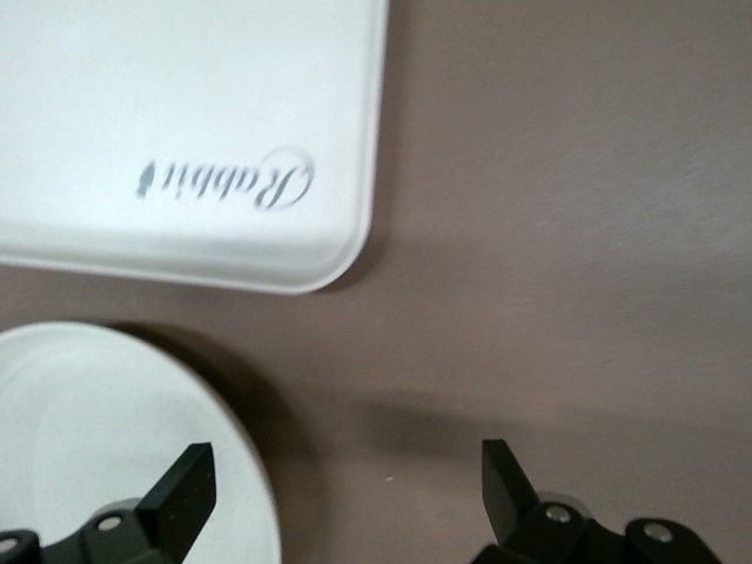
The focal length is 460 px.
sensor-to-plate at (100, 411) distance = 23.3 cm
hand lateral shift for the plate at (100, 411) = Left by 13.2 cm
